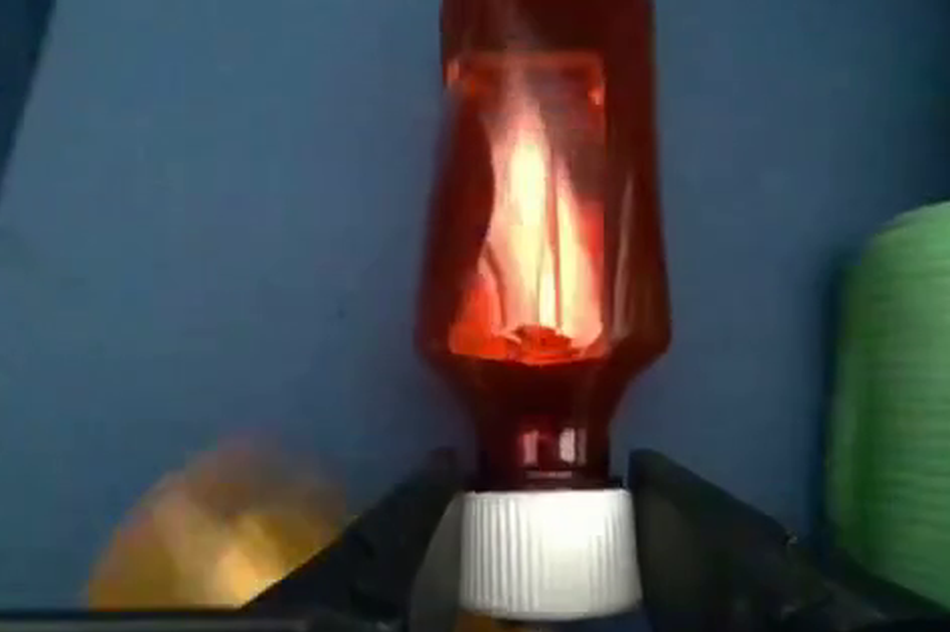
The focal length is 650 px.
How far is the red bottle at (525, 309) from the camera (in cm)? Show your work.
True span ≈ 3.8 cm
Endpoints: (419, 309), (669, 309)
Span in the image = 669 - 419 = 250 px
Depth = focal length · true span / span in the image = 650 · 3.8 / 250 = 9.9 cm
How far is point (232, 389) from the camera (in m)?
0.132
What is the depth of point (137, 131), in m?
0.132
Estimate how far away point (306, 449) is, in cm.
13.1
